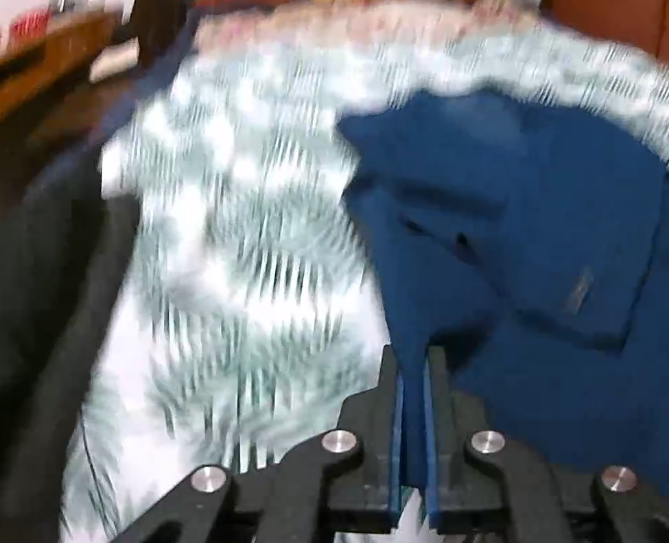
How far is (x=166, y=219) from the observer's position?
44.7cm

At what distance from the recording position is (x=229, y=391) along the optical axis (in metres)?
0.25

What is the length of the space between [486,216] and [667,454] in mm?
252

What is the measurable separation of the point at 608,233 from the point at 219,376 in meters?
0.34

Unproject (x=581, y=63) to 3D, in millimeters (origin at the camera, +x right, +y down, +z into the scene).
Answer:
(548, -481, 755)

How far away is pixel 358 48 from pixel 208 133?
0.61m

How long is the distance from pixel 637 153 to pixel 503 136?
179 mm

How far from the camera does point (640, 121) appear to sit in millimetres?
564

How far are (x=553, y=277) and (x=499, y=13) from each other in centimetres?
161.1

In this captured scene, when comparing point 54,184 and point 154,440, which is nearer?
point 154,440

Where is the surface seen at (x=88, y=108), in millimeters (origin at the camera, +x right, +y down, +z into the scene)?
(-828, -500, 1129)

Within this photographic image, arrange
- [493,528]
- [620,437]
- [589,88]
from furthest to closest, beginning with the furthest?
[589,88] → [620,437] → [493,528]

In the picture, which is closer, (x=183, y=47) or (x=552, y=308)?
(x=552, y=308)

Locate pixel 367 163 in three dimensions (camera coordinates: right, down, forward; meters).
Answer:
(0.033, -0.115, 0.439)

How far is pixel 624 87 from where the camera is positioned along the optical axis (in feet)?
2.15

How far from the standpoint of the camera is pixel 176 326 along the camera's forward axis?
0.31 m

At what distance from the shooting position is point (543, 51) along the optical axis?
0.85 meters

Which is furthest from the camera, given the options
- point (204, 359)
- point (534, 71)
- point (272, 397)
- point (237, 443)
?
point (534, 71)

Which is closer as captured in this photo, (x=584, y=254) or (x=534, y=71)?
(x=584, y=254)

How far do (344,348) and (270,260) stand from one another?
0.13 m

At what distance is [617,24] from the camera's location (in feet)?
3.35

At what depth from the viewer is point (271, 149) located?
0.55m

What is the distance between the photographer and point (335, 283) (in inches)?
13.51
